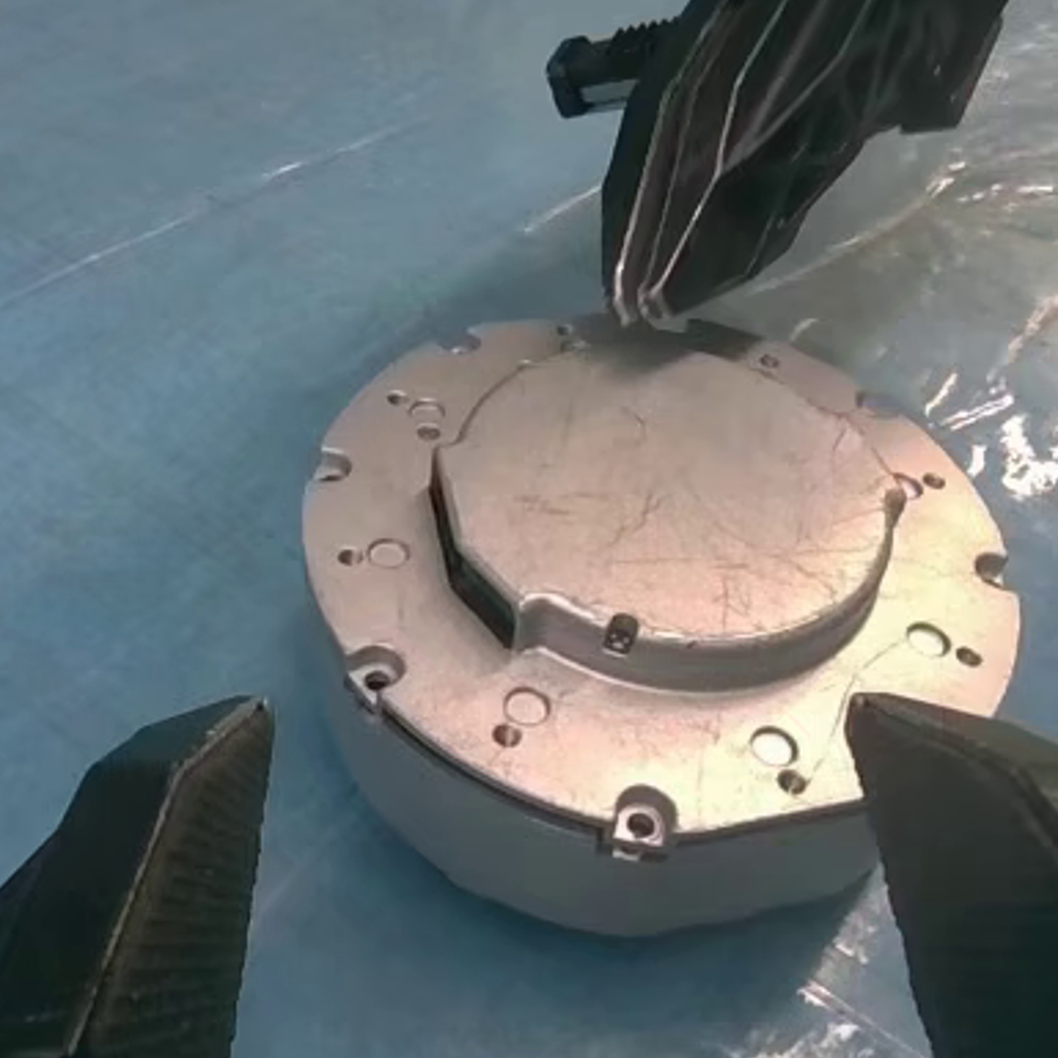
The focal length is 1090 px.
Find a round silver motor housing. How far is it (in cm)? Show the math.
Position in the image: (616, 559)
Endpoints: (327, 665), (1002, 567)
Span in pixels = √((1002 − 327)² + (665 − 567)²) = 682 px
Physical span ≈ 8.9 cm
Depth = focal length × physical span / span in pixels = 1090 × 8.9 / 682 = 14.2 cm
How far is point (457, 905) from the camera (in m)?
0.152
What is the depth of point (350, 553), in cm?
14.0
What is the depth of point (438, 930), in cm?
15.0
